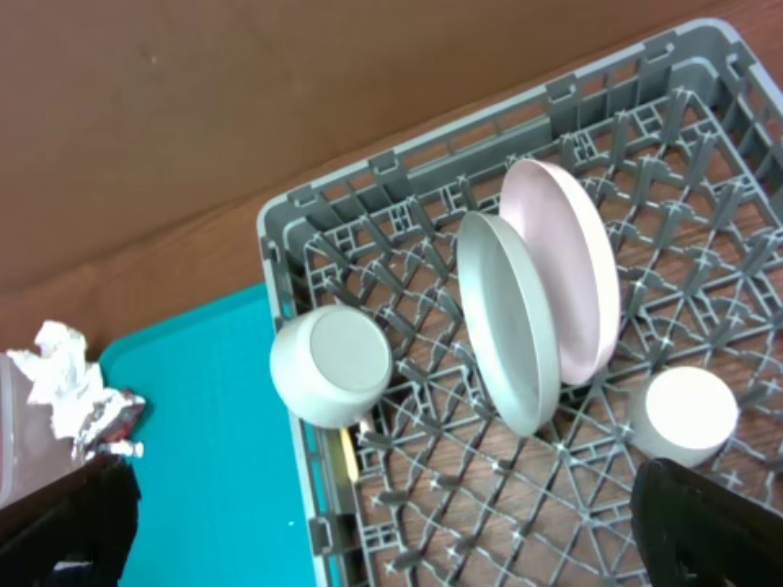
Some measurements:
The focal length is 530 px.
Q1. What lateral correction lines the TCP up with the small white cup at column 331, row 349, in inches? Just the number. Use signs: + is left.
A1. 1.9

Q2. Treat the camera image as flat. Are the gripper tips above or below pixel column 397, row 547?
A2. above

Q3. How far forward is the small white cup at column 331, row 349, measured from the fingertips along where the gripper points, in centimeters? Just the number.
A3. 33.9

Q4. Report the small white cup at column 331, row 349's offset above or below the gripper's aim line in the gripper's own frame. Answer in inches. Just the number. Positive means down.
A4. 6.9

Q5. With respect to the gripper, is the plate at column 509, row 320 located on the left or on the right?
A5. right

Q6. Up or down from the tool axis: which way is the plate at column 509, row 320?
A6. down

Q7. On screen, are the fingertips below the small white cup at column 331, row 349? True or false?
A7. true

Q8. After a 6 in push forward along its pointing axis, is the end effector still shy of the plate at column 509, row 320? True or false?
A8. true

